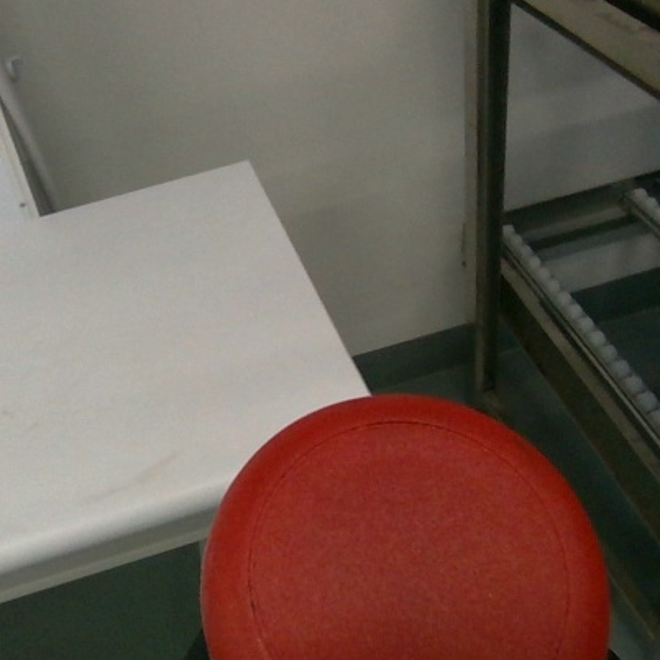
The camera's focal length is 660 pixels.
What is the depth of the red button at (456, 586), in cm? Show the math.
True span ≈ 4.0 cm
Endpoints: (201, 586), (608, 586)
Apparent span = 608 − 201 = 407 px
Depth = focal length × true span ÷ apparent span = 660 × 4.0 ÷ 407 = 6.5 cm
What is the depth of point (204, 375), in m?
0.487
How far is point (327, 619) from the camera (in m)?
0.061
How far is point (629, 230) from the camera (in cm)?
138.3
